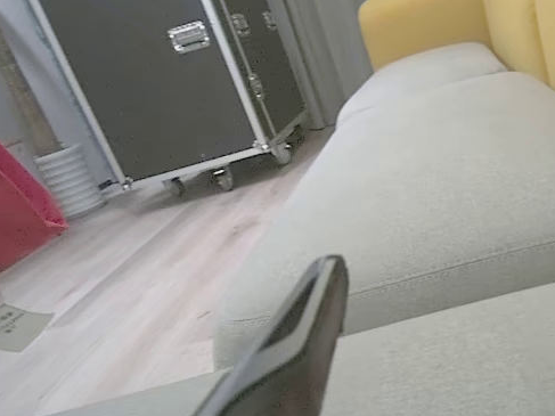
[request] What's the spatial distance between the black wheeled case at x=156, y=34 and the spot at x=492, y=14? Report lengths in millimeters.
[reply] 1399 mm.
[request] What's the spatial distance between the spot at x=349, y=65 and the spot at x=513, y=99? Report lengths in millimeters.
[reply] 2586 mm.
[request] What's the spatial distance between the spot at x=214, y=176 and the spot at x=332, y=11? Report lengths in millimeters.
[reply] 1286 mm.
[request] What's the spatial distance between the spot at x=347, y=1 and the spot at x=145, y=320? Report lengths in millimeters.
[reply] 2427 mm.
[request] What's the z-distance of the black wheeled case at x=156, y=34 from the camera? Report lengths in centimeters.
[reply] 261.7 cm.
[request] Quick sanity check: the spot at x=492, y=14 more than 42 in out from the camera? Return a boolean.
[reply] True
